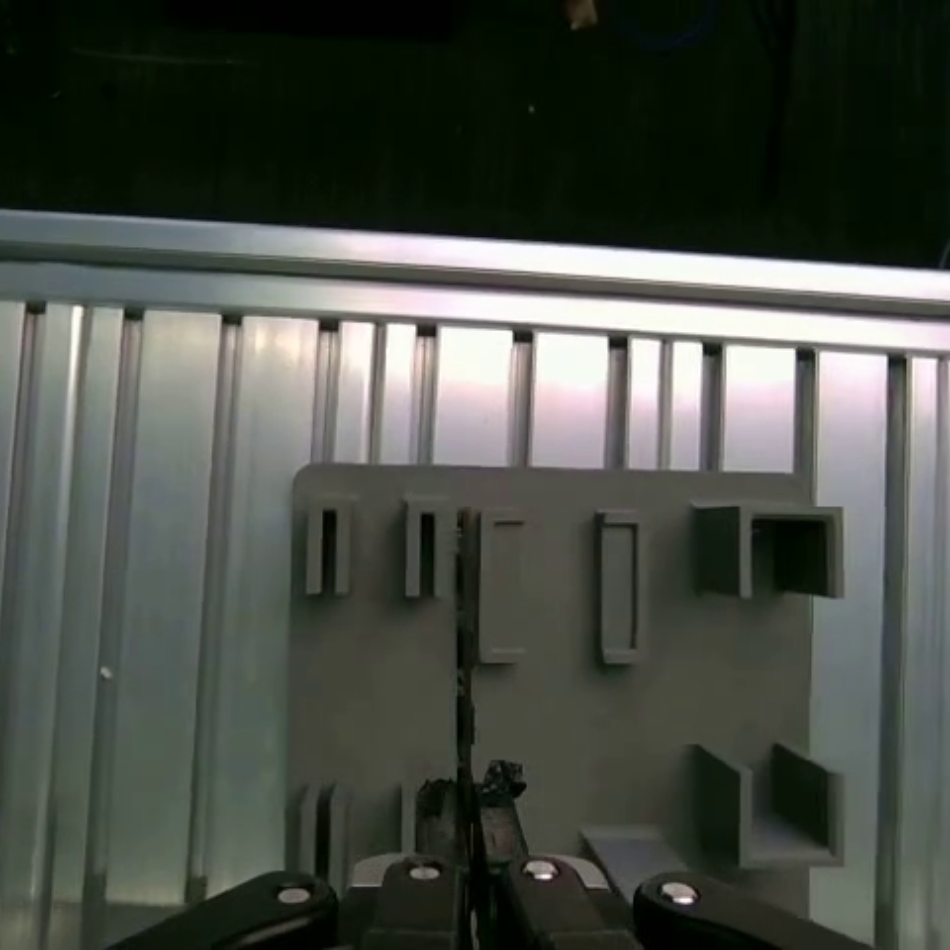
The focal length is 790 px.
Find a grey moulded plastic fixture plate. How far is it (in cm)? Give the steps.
Pixel: (644, 691)
Edge pixels: (289, 680), (807, 691)
Size in pixels = √((807 - 289)² + (691 - 680)²) = 518 px
True size ≈ 20.6 cm
Depth = focal length × true size / size in pixels = 790 × 20.6 / 518 = 31.4 cm
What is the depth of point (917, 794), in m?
0.318
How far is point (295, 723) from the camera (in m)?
0.304
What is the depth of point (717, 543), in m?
0.296
